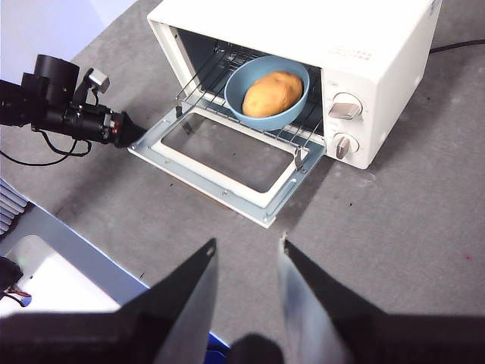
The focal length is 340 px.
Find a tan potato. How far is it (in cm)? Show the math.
Position in the image: (272, 92)
Edges: (241, 109), (301, 79)
Size in the image = sqrt((301 - 241)^2 + (109 - 79)^2) = 67 px
True size ≈ 9.2 cm
Depth = focal length * true size / size in the image = 340 * 9.2 / 67 = 46.7 cm
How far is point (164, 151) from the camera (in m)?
0.581
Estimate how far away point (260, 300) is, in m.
0.464
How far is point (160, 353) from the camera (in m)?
0.067
